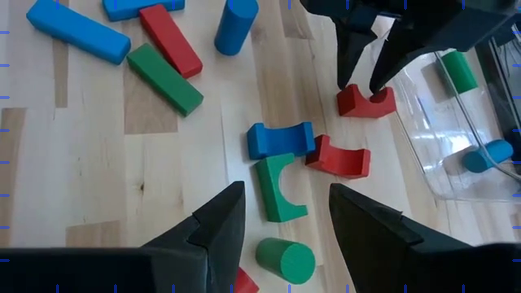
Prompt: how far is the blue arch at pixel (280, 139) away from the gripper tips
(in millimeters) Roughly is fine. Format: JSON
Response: {"estimate_mm": 164}

